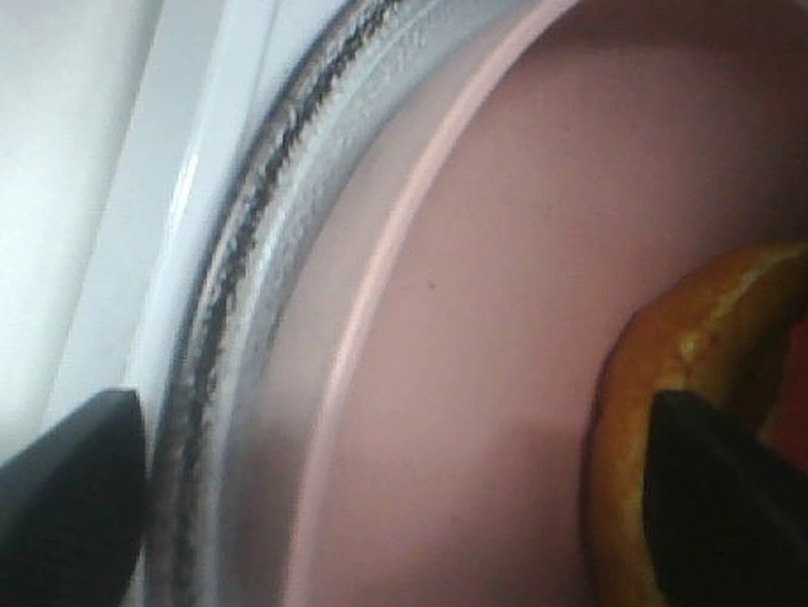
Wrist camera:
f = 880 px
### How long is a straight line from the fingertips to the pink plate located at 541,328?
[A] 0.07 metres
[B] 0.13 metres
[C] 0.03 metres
A

